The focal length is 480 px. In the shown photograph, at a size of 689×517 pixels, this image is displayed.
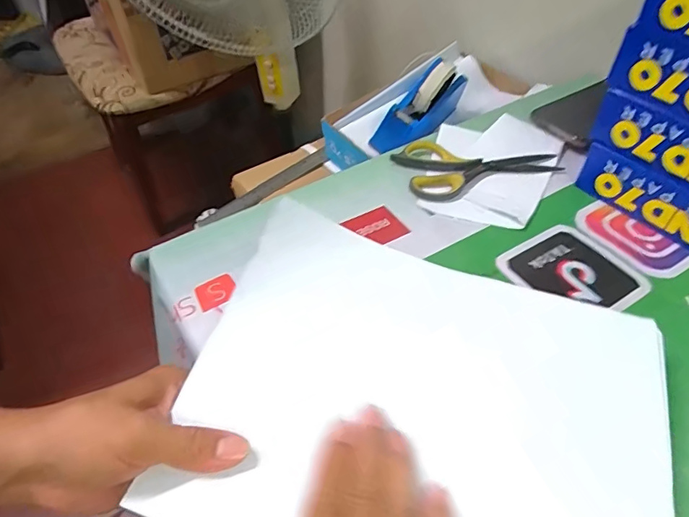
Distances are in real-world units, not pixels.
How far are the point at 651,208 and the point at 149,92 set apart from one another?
106.6 cm

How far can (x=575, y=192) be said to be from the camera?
47.1cm

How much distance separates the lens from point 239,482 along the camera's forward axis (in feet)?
0.855

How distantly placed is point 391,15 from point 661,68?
35.37 inches

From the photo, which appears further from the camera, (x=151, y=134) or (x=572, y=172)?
(x=151, y=134)

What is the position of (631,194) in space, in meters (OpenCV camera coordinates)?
(0.262, -0.058, 0.434)

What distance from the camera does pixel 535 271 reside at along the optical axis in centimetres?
40.4

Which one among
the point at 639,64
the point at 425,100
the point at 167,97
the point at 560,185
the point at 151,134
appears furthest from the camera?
the point at 151,134

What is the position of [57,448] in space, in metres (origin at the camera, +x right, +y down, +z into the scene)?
(-0.146, 0.097, 0.242)

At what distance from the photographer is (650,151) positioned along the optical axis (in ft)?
1.330

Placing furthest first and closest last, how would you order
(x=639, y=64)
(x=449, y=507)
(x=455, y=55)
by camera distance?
(x=455, y=55)
(x=639, y=64)
(x=449, y=507)

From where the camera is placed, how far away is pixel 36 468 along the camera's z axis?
24.5cm

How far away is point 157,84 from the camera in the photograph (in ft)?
3.787

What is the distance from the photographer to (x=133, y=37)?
112.1cm

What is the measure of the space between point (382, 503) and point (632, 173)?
0.360m

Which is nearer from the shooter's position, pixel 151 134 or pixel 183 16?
pixel 183 16

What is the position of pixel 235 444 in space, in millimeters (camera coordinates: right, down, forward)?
(-60, 103, 263)

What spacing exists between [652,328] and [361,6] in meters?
1.047

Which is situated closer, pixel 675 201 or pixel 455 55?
pixel 675 201

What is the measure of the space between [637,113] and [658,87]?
1.01 inches

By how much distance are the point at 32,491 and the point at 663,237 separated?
50.3cm

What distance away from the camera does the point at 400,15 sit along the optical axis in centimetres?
111.4

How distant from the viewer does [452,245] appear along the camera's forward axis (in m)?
0.428
